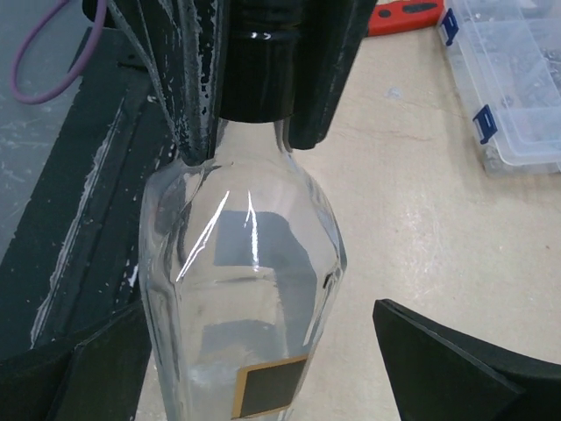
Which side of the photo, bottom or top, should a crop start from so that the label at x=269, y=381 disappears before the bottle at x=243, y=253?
bottom
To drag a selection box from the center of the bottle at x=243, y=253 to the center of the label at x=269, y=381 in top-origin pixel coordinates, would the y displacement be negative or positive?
positive
